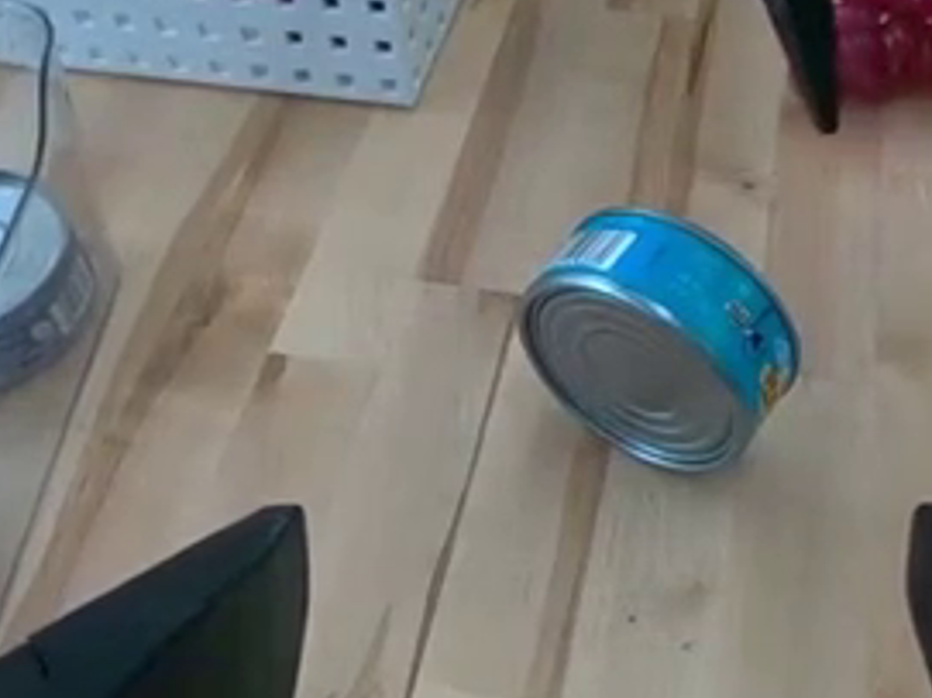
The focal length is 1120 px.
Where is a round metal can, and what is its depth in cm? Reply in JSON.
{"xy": [662, 345], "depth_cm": 32.1}
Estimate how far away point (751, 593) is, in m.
0.345
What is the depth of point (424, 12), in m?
0.489
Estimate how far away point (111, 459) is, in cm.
38.6
